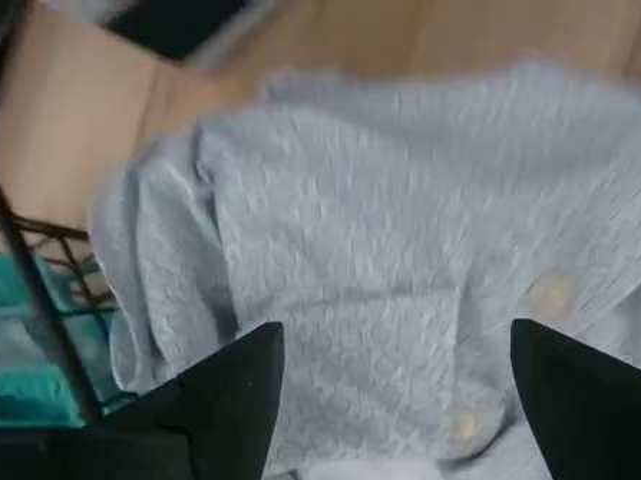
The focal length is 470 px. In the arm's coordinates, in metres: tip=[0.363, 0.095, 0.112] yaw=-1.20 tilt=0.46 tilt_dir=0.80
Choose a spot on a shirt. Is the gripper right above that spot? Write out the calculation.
Shirt: at (386, 272)
Where the gripper would land: (419, 328)
Offset right in the image: about -0.010 m
Offset up in the image: about 0.019 m
Image right, in the arm's axes = (cos(yaw), sin(yaw)) = (cos(-1.20), sin(-1.20)) = (0.362, -0.932)
Image up, in the arm's axes = (-sin(yaw), cos(yaw)) = (0.932, 0.362)
Move = offset right * image right + offset up * image up = -0.010 * (0.362, -0.932) + 0.019 * (0.932, 0.362) = (0.014, 0.016) m
New position = tip + move = (0.363, 0.095) + (0.014, 0.016) = (0.377, 0.111) m
Distance to move = sqrt(0.014^2 + 0.016^2) = 0.021 m
Lined up (within 0.02 m)? 0.021 >= 0.02, so no
